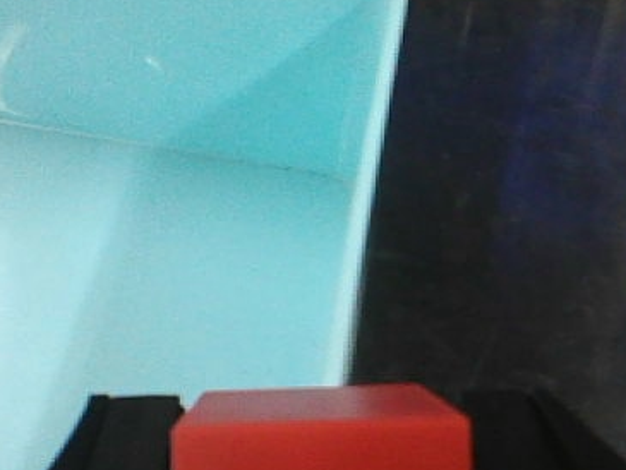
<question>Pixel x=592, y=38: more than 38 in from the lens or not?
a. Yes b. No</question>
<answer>b</answer>
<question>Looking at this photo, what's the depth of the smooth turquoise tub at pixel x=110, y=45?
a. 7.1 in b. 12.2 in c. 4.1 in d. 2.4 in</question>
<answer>b</answer>
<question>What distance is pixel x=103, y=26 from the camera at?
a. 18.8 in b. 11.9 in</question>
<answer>b</answer>
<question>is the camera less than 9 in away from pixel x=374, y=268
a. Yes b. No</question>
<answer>b</answer>
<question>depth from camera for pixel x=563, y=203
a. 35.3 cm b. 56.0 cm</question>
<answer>a</answer>
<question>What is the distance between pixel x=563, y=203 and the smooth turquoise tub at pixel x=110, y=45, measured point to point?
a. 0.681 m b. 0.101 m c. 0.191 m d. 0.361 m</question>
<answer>c</answer>
